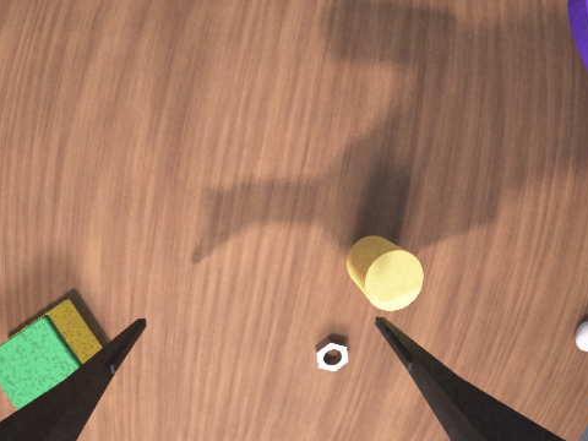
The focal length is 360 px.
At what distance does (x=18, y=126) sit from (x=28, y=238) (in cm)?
7.8

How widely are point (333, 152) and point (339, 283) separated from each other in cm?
8.1

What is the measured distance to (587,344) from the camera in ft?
0.744

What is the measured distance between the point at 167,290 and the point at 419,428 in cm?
22.4

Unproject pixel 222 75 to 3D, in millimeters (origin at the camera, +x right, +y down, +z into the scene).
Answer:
(-42, -86, 196)

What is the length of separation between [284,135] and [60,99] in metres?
0.150

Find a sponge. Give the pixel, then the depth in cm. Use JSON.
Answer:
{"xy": [42, 354], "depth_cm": 17.4}

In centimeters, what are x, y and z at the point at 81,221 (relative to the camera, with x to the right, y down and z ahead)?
(-13.6, 0.0, 20.0)

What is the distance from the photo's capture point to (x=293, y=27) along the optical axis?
0.195 metres

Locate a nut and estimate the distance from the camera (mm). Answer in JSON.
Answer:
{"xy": [333, 360], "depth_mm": 223}

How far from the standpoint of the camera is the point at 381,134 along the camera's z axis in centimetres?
20.9

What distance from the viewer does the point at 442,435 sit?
249 mm

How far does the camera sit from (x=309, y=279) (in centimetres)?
21.8

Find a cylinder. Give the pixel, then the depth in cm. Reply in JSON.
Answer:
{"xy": [385, 272], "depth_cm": 17.7}

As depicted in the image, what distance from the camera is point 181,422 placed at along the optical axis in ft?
0.742

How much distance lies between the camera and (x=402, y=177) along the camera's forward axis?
0.214 meters

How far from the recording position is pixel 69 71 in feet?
0.610
